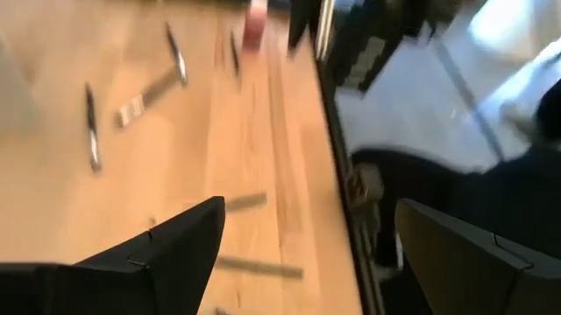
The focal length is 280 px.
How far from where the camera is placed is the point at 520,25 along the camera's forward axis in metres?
2.678

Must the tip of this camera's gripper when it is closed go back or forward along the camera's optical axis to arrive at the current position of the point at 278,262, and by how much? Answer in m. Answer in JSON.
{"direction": "forward", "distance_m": 0.229}

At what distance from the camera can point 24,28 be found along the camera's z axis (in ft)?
1.376

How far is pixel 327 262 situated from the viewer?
355 millimetres

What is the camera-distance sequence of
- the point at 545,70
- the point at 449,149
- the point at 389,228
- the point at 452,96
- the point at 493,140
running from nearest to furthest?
the point at 389,228 → the point at 449,149 → the point at 493,140 → the point at 452,96 → the point at 545,70

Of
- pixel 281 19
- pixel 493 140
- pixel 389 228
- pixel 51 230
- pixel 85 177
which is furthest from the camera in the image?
pixel 493 140

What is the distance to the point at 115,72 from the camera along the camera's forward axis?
0.421 metres

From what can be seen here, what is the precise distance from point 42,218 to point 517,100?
3.261 m

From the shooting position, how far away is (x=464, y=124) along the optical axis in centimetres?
209.9

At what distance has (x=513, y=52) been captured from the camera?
2849 mm

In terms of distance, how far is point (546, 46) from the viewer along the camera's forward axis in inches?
108.14

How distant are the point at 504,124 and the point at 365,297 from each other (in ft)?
8.409

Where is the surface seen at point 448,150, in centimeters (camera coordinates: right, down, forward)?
(111.3, -6.9, 190.0)

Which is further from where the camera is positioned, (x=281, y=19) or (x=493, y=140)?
(x=493, y=140)

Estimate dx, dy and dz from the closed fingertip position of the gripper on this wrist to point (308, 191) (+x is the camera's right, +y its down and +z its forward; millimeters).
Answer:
(25, 25, 291)

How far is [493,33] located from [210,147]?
11.616 feet

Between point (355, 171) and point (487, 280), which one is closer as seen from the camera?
point (487, 280)

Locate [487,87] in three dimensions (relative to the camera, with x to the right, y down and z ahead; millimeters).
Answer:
(1801, -638, 2471)

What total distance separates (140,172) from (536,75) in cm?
382.3

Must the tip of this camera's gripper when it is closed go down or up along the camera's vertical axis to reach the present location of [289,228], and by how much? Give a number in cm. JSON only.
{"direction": "down", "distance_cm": 6.9}

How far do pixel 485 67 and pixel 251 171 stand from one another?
10.267 feet

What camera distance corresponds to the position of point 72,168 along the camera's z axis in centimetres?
33.3

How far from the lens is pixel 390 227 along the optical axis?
0.392 metres

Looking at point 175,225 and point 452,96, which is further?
point 452,96

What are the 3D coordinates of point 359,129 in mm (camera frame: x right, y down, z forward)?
(480, -196, 1778)

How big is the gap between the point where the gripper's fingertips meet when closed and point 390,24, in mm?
211

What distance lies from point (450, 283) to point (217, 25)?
0.573m
